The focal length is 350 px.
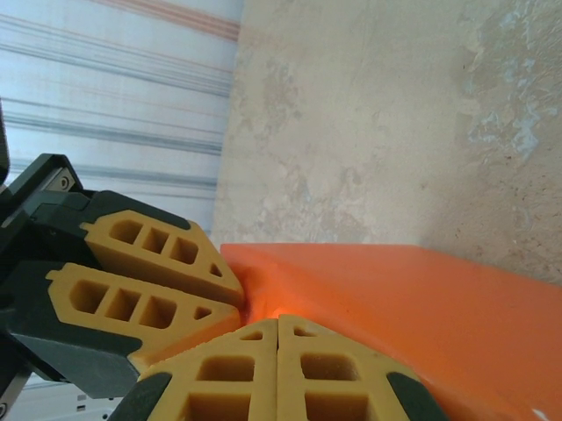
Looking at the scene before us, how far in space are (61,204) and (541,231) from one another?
0.226m

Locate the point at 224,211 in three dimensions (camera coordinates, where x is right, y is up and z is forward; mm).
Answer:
(-100, -6, 637)

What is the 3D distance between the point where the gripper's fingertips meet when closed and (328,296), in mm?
18

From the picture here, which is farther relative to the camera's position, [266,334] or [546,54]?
[546,54]

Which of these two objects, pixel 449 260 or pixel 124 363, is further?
pixel 449 260

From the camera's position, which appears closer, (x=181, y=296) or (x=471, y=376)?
(x=471, y=376)

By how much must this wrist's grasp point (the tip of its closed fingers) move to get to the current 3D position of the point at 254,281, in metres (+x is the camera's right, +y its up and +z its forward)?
(-0.010, 0.005, 0.042)

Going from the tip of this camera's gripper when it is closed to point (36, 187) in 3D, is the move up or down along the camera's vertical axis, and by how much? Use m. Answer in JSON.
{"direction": "up", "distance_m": 0.043}

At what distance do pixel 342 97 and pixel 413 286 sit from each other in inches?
9.91

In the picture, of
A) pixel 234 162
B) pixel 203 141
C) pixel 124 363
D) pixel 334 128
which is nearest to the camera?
pixel 124 363

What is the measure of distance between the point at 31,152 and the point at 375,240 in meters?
0.585

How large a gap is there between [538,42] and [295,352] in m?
0.215

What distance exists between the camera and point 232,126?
2.039 ft

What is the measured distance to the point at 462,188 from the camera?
221mm

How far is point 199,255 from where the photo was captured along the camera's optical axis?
0.449ft

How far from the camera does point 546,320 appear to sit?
107 millimetres

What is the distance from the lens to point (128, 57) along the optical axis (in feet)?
1.948

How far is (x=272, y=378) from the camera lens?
2.48 inches

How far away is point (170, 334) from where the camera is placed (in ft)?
0.372

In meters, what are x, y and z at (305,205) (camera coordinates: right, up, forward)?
(0.029, 0.003, 0.389)

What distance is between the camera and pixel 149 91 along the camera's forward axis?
0.623 m

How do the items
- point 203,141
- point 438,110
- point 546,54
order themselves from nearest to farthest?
point 546,54 < point 438,110 < point 203,141

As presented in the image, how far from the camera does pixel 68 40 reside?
1.808 feet

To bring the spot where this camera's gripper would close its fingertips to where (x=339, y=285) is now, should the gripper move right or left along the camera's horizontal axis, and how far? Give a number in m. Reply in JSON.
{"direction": "right", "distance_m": 0.019}

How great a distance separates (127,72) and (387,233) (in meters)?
0.542

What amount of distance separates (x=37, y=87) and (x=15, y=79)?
2.9cm

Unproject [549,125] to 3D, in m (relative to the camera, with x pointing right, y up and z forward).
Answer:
(0.141, 0.043, 0.179)
